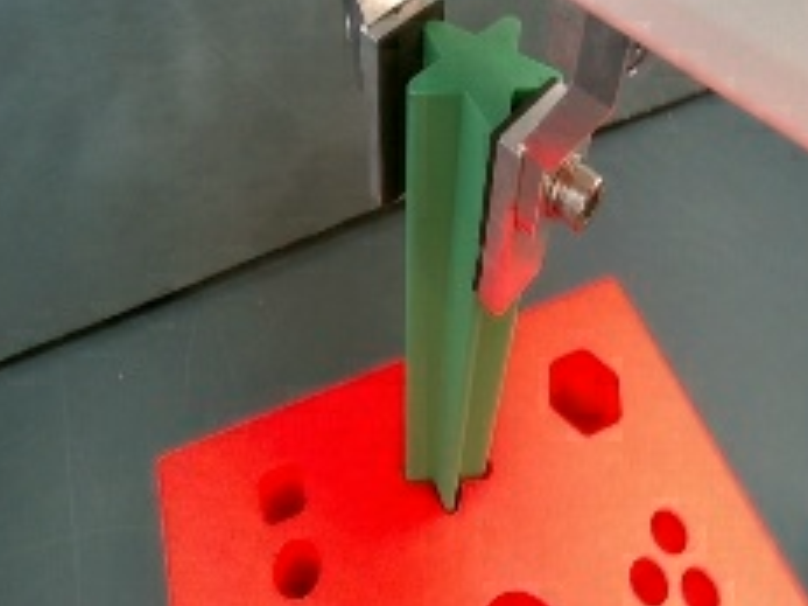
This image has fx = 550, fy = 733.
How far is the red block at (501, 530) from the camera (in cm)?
22.6
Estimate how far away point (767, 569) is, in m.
0.219
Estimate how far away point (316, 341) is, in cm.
32.8
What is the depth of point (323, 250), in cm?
36.2
